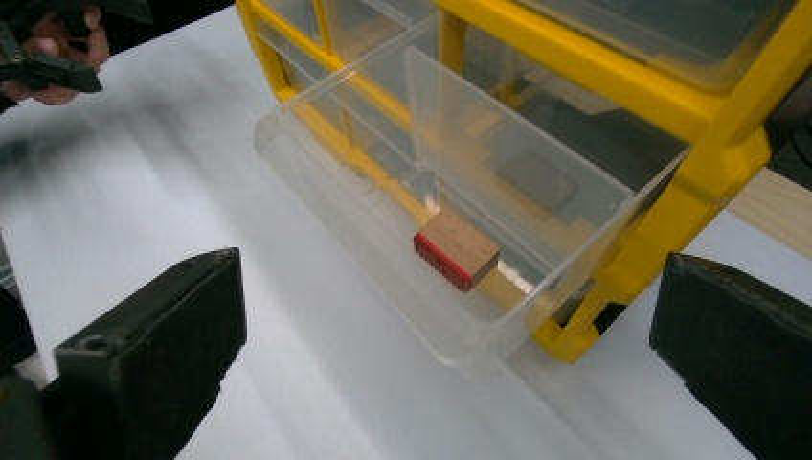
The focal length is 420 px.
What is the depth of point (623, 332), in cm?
30.4
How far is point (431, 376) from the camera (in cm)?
29.7
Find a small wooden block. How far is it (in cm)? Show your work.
Pixel: (452, 244)
Opposite edges: (427, 222), (485, 274)
Size in pixels = sqrt((485 - 427)^2 + (274 - 222)^2) = 78 px
Physical size ≈ 3.7 cm
Distance = focal length * physical size / size in pixels = 420 * 3.7 / 78 = 19.9 cm
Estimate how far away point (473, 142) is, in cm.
18.6
